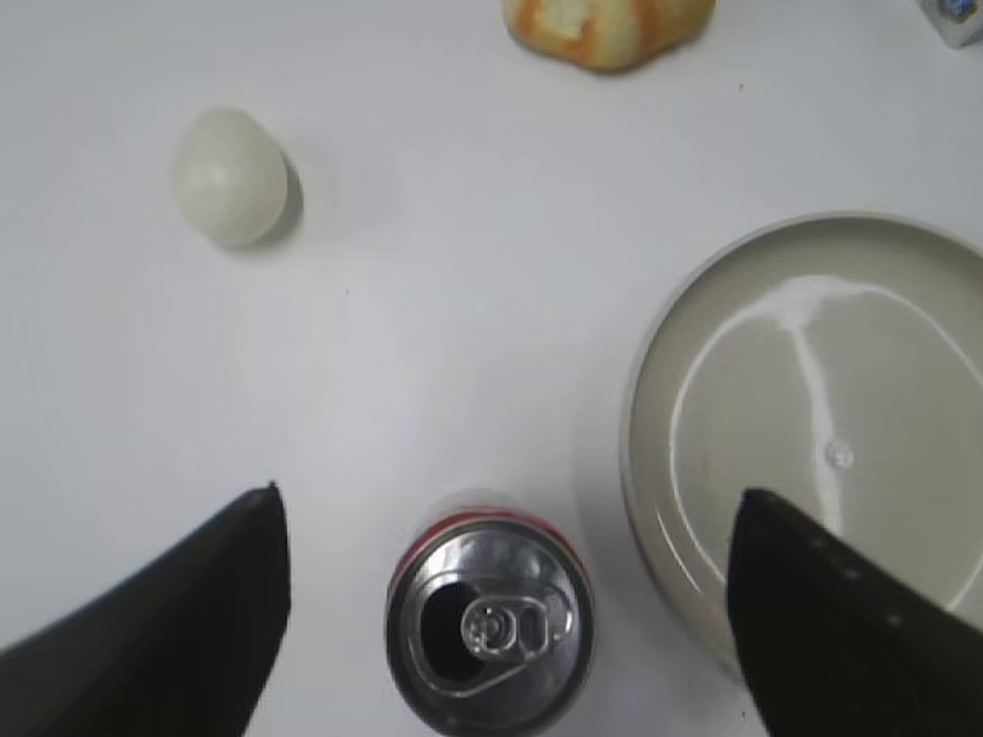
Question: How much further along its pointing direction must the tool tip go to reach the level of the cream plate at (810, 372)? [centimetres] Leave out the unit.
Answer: 21.4

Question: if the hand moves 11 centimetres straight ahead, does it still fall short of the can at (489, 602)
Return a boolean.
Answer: false

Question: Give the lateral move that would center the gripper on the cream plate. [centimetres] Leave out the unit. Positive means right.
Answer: +14.0

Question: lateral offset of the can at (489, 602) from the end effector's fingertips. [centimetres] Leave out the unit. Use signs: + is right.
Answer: -0.3

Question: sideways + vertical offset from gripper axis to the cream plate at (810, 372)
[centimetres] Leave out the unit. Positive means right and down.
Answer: [+14.0, +6.2]

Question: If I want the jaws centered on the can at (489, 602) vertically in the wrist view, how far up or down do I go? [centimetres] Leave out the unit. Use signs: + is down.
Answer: +5.7

